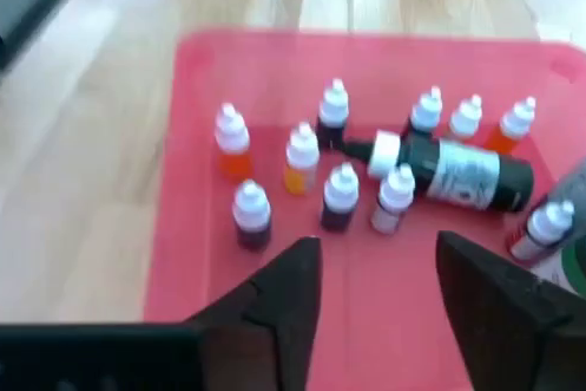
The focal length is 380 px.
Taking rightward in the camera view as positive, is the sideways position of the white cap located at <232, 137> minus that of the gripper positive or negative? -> negative
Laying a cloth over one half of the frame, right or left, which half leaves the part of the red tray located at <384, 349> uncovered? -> left
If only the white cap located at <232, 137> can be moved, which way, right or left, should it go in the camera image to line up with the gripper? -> right
